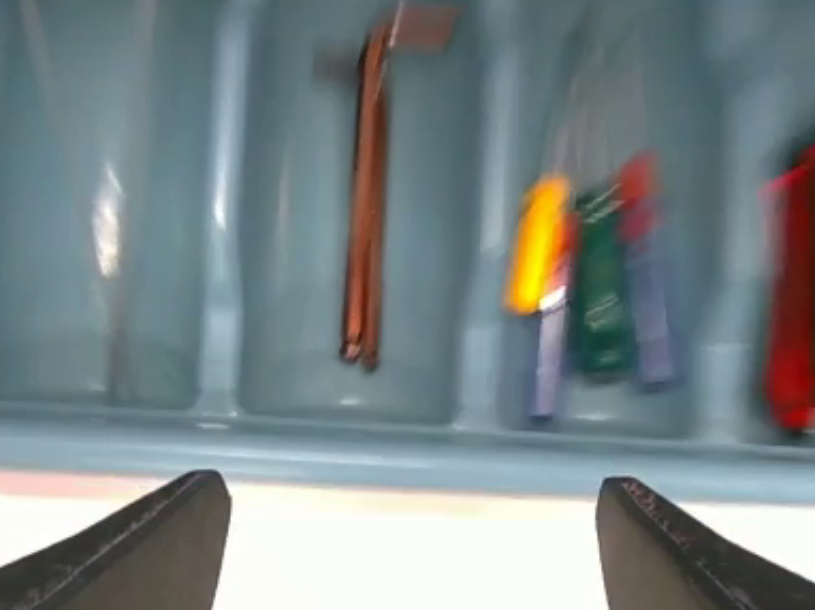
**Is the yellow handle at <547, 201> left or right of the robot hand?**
right

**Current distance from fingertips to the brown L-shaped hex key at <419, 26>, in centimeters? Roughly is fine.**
38

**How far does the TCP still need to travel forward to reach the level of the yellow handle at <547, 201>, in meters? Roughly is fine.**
0.29

